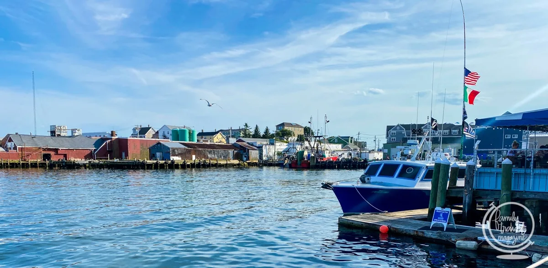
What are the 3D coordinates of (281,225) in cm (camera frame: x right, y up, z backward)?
(34, -410, -1730)

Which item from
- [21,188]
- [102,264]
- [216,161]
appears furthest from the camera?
[216,161]

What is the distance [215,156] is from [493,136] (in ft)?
165

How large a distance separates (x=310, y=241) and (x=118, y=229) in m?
7.99

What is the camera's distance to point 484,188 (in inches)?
594

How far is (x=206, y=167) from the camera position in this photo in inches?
2798

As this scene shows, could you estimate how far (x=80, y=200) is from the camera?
80.8 feet

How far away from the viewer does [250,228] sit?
653 inches

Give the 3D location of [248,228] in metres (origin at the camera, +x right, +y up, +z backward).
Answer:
(-1.11, -4.05, -16.58)

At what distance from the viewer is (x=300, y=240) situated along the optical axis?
48.0 feet

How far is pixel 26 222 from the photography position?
17.5 m

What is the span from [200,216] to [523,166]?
1463 cm

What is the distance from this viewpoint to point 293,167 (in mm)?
72688

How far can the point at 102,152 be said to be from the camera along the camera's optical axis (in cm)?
7238

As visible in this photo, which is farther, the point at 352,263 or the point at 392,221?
the point at 392,221

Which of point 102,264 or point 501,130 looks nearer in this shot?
point 102,264

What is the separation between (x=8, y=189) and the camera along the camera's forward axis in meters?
30.0

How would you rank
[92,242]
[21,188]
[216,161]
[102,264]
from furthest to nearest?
[216,161] → [21,188] → [92,242] → [102,264]

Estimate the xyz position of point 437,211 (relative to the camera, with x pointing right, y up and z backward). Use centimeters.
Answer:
(604, -286, -1429)

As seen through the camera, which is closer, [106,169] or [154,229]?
[154,229]

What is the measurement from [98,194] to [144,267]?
18.9m

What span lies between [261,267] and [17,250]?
8348 millimetres

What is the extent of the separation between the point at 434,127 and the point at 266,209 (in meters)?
10.6
